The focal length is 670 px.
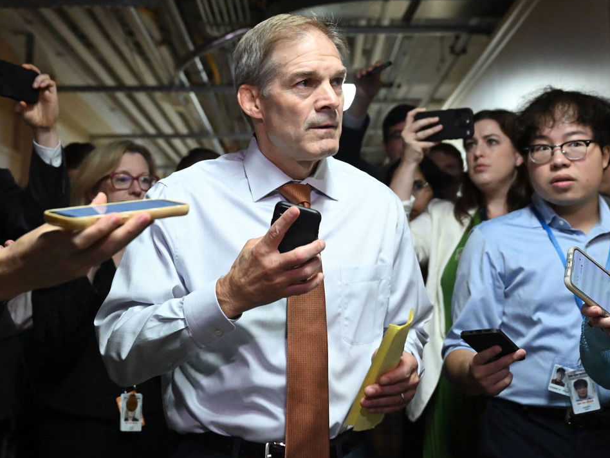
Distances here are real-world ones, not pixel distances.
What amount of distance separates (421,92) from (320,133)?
6.52 meters

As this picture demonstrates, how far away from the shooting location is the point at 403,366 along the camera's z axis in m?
1.58

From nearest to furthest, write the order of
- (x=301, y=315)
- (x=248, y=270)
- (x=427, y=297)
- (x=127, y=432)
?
(x=248, y=270)
(x=301, y=315)
(x=427, y=297)
(x=127, y=432)

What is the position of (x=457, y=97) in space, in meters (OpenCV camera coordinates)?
(1.62, -1.40, 7.12)

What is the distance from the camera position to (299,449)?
4.74ft

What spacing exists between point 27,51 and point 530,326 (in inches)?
218

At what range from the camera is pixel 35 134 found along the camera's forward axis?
2.41 meters

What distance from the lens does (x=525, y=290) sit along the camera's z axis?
208 cm

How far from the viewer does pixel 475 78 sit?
633 cm

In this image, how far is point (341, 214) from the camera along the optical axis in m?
1.70

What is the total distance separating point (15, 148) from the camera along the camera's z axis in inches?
271

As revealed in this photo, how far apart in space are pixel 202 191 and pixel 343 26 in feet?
13.1

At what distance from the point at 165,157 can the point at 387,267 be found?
952cm

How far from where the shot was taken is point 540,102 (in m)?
2.28

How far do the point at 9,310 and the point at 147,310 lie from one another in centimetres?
123

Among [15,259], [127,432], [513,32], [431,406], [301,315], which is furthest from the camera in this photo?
[513,32]

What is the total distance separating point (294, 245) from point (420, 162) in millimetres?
2021

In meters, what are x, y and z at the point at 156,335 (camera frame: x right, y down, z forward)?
(-0.31, 0.22, 1.40)

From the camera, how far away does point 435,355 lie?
2636mm

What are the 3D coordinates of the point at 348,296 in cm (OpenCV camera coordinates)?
(11, 16, 162)

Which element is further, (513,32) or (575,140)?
(513,32)

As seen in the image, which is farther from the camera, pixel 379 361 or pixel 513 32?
pixel 513 32

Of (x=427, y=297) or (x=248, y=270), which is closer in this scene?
(x=248, y=270)
